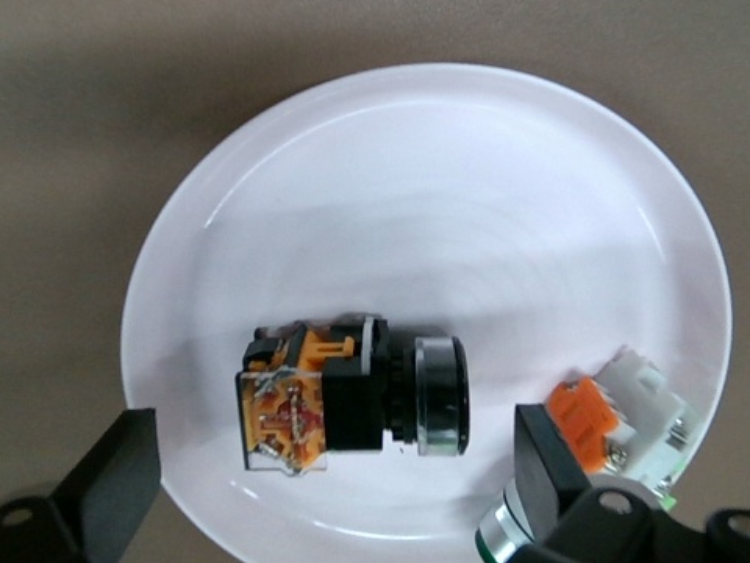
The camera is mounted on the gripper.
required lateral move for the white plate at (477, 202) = right
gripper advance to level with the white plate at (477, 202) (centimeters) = 2.8
